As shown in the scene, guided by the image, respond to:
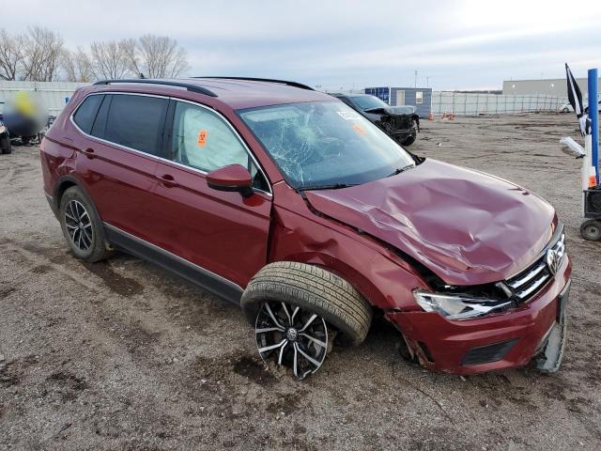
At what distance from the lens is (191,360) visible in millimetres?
3160

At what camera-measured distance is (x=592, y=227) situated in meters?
5.48

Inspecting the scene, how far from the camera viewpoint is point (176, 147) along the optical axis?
3.53 m

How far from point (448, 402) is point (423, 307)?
71cm

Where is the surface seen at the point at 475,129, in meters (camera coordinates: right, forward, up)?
(9.73, 25.94, 5.35)

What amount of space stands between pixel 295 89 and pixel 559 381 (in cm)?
298

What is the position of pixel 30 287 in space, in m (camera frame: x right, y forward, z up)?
(-2.48, 4.29, -0.57)

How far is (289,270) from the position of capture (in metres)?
2.71

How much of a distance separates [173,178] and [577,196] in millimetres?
7106

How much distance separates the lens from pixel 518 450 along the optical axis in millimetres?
2359

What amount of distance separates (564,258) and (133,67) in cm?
7444

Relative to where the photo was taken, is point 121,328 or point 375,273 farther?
point 121,328

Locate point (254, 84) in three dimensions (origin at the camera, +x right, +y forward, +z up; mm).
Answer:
(-411, 4219, 1277)

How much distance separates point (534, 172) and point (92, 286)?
378 inches

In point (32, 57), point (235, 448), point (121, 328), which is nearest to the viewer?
point (235, 448)

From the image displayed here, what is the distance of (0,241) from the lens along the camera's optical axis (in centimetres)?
564

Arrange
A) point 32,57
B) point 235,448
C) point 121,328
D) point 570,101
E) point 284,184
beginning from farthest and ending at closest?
point 32,57 > point 570,101 > point 121,328 > point 284,184 > point 235,448

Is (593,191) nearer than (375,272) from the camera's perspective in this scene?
No

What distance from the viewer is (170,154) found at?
3.54 meters

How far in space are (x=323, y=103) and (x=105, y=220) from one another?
2.21 meters

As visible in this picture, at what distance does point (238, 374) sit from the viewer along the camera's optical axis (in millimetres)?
2996

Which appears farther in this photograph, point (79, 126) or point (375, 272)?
point (79, 126)

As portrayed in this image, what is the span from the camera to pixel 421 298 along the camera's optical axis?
95.2 inches
